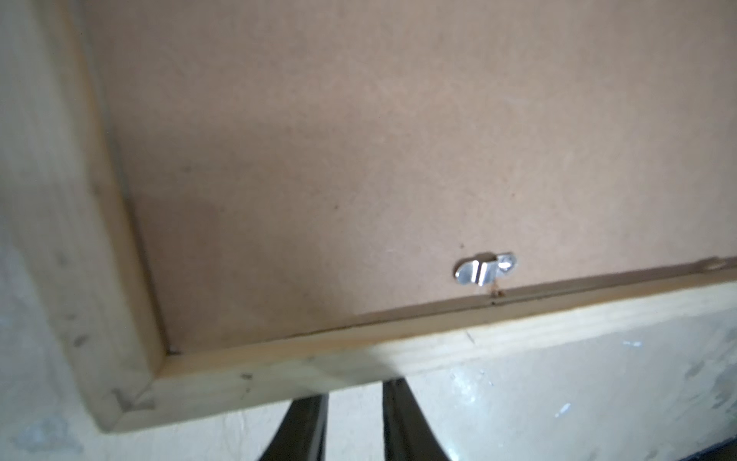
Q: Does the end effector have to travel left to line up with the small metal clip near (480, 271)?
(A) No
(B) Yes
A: A
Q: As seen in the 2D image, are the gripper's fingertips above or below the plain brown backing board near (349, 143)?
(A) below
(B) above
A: A
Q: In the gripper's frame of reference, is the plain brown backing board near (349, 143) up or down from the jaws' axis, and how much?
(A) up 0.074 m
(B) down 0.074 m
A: A
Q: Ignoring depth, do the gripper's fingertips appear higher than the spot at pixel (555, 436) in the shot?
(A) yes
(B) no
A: A
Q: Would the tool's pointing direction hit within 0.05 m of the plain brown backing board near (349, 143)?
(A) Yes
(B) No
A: B
